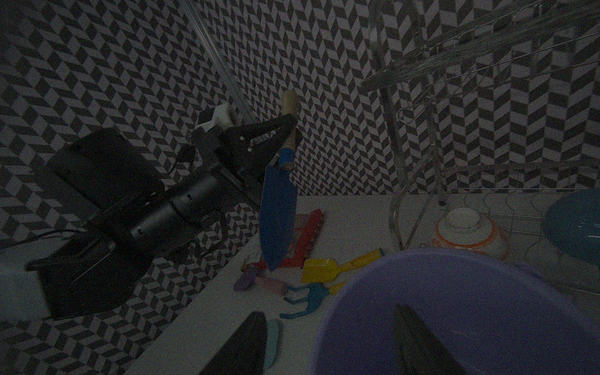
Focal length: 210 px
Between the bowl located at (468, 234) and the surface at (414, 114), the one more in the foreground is the bowl located at (468, 234).
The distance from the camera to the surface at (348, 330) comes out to 211 mm.
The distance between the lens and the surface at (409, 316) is 71 mm.
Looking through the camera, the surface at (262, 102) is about 758 mm away.
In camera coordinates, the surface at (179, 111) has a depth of 688 mm.
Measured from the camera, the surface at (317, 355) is 180 mm away.
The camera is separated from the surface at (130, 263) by 225 mm.
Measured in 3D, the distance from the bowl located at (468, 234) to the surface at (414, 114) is 301 mm.
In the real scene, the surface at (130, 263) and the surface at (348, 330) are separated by 232 mm, point to point.
